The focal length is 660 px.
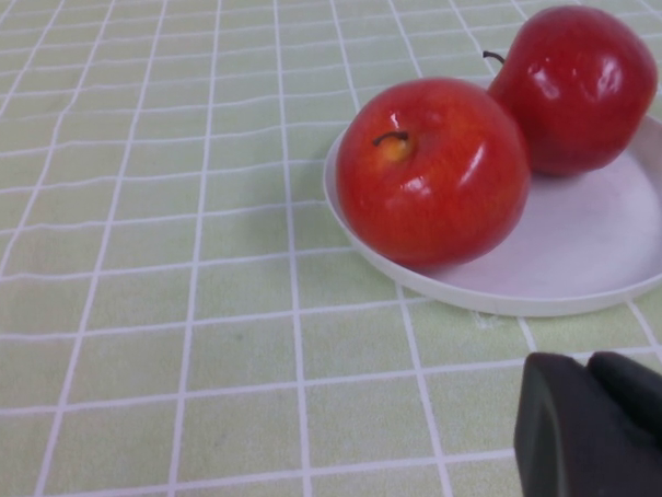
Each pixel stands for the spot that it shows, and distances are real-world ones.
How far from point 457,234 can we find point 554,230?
82 mm

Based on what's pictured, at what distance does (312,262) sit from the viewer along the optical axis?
326mm

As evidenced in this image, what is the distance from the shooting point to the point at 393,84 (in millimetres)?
458

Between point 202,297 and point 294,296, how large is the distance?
0.044 metres

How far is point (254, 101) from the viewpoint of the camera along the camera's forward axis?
45.5 cm

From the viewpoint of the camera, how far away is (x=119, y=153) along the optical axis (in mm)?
413

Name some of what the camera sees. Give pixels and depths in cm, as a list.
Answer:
- apples [431, 173]: 26.5 cm
- white plate [599, 238]: 32.3 cm

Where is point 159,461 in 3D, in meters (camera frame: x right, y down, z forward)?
(-0.065, 0.080, 0.248)

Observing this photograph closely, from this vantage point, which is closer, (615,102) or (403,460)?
(403,460)

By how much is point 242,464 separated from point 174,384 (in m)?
0.050

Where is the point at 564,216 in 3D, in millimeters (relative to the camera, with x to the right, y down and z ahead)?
(117, -16, 337)

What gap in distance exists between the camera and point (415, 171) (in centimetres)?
26.7

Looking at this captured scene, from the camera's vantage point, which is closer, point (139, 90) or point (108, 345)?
point (108, 345)

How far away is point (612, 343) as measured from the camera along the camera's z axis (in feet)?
0.903

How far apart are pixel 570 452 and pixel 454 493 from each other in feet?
0.538

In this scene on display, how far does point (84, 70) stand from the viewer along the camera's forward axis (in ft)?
1.658

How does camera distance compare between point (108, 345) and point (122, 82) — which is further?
point (122, 82)

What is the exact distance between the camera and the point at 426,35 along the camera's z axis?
51.4 centimetres
